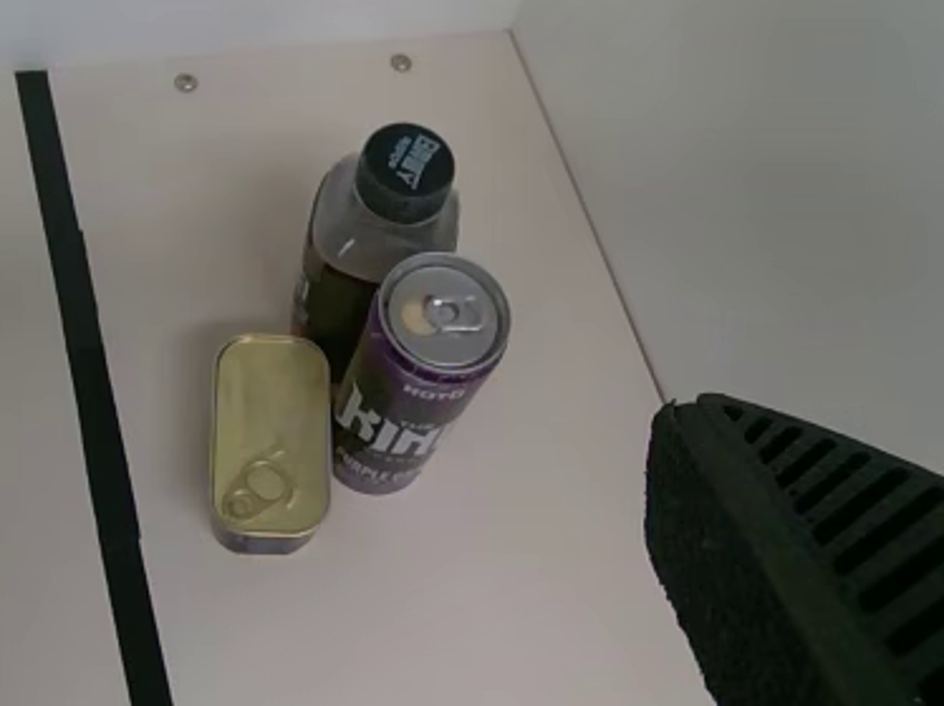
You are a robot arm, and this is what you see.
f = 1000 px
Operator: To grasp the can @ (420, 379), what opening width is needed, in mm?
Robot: Approx. 51mm
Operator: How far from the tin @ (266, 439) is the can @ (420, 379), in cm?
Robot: Approx. 10.8cm
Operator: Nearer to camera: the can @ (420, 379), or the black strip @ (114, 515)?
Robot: The can
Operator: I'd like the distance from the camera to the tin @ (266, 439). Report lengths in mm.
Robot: Approx. 471mm
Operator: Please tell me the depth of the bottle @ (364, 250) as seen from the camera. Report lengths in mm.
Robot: Approx. 430mm
